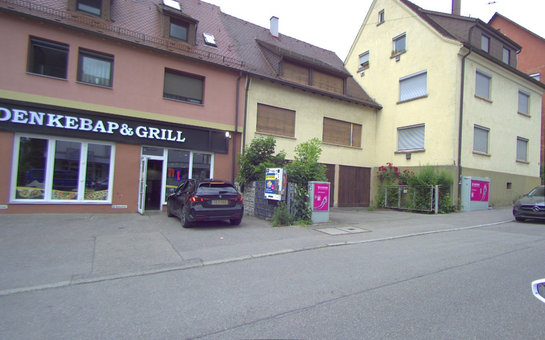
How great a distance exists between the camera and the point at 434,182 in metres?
13.8

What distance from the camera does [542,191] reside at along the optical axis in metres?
12.2

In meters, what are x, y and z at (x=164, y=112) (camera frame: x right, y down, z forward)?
(-4.59, -2.39, 11.69)

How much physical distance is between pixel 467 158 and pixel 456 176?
1525 millimetres

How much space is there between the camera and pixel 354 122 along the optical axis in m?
17.5

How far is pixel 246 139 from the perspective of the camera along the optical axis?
1379cm

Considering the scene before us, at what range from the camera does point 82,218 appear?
9.24 metres

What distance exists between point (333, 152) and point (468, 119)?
721 cm

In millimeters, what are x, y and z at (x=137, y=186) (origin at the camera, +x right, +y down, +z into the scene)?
(-5596, 552, 11397)

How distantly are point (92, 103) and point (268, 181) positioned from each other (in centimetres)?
719

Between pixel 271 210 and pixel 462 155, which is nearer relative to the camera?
pixel 271 210

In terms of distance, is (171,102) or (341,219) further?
(171,102)

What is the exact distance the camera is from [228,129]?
43.1 ft

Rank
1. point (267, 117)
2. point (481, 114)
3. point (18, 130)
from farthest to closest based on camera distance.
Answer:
1. point (481, 114)
2. point (267, 117)
3. point (18, 130)

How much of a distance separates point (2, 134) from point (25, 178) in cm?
465

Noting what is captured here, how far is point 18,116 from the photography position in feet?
31.1

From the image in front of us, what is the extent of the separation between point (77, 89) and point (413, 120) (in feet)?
52.8

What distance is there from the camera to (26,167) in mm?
12943

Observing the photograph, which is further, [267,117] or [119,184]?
[267,117]

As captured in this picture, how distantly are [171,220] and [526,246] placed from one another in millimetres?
9748

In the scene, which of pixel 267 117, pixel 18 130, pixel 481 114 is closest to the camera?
pixel 18 130

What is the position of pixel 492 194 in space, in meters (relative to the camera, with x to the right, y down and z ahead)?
(12.55, 1.22, 16.06)

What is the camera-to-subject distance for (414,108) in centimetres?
1587
